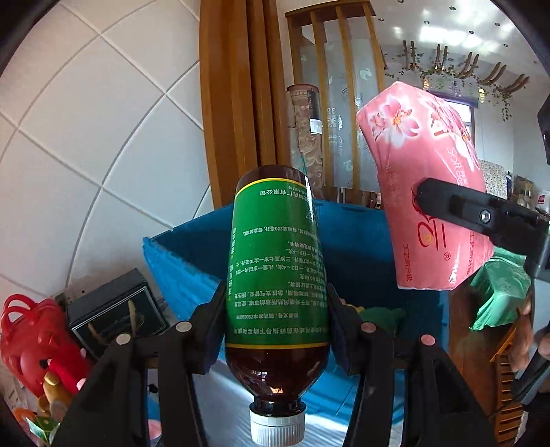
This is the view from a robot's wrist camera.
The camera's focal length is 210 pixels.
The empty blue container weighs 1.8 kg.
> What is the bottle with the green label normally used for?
Holding and dispensing liquid
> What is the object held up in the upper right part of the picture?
It is a pink package with a floral design printed on it.
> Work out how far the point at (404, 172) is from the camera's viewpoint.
3.3 inches
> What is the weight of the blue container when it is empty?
1.8 kg
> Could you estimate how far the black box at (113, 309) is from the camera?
15.4 inches
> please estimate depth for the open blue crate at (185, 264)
12.0 inches
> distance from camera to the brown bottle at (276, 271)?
3.4 inches
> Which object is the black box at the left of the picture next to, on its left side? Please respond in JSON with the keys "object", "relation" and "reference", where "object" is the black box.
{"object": "black box", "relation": "next to", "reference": "shiny red object"}
